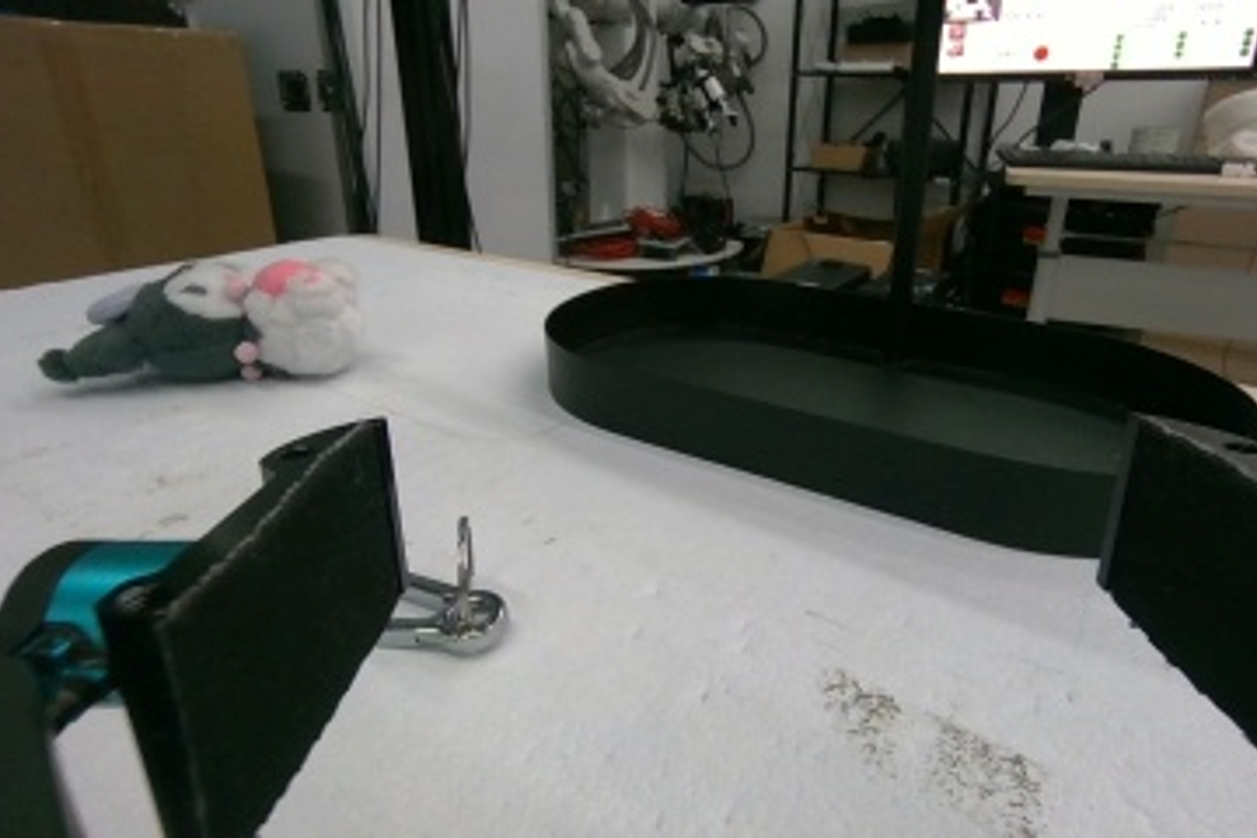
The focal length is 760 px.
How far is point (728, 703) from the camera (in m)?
0.175
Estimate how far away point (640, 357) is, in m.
0.393
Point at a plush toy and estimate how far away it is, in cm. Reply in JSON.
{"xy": [211, 322], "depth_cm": 34.3}
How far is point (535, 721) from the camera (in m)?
0.170
